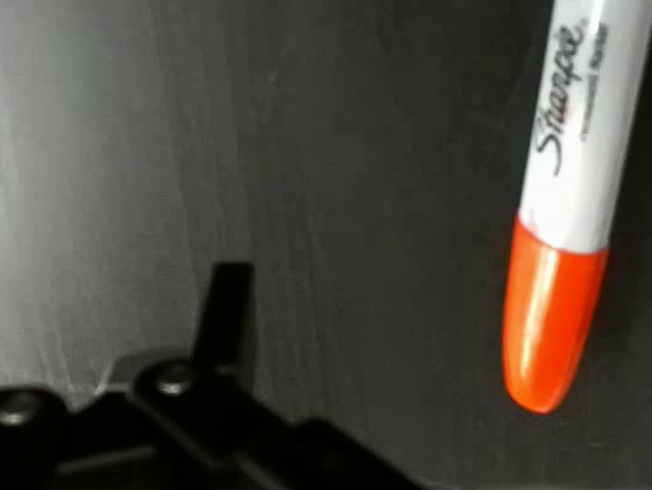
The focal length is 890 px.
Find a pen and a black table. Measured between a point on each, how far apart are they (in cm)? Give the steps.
Pen: at (597, 44), depth ≈ 16.6 cm
Black table: at (326, 128), depth ≈ 20.4 cm
Gap in the image plane ≈ 5.2 cm
Depth gap = 20.4 - 16.6 = 3.8 cm
Total distance = sqrt(gap in the image plane^2 + depth gap^2) = sqrt(5.2^2 + 3.8^2) = 6.4 cm
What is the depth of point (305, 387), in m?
0.249
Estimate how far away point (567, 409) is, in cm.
24.0
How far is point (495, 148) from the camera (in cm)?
20.1
